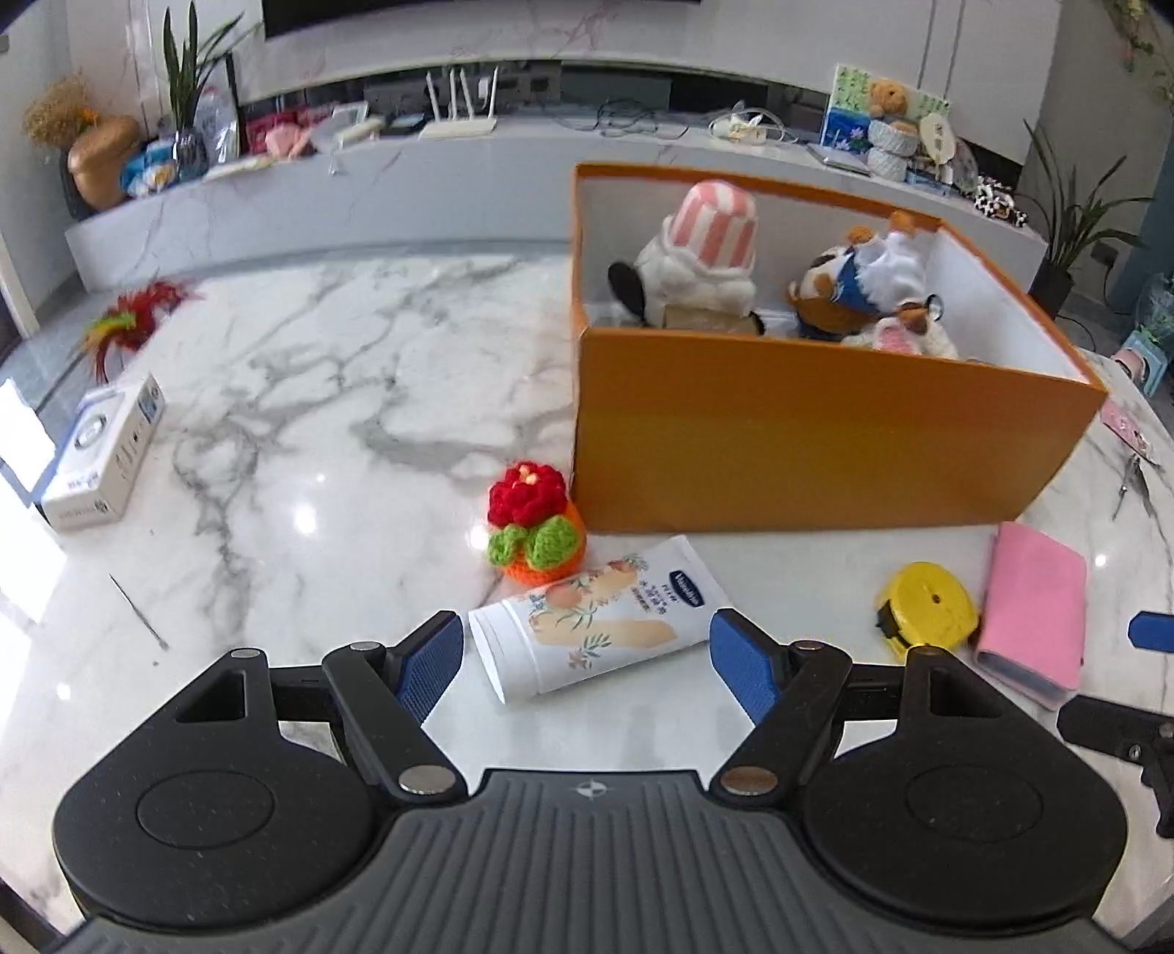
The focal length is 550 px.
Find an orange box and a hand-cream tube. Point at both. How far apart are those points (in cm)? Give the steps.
Orange box: at (807, 439), depth ≈ 20.9 cm
Hand-cream tube: at (594, 635), depth ≈ 19.4 cm
Offset in the image plane ≈ 11.1 cm
Depth offset = 20.9 - 19.4 = 1.5 cm
Distance = √(offset in the image plane² + depth offset²) = √(11.1² + 1.5²) = 11.2 cm
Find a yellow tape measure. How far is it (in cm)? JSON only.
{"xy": [928, 609], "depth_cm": 21.3}
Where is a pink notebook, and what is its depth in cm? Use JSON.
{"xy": [1035, 613], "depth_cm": 21.1}
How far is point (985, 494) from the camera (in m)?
0.246
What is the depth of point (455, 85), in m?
1.102
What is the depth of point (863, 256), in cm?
26.3
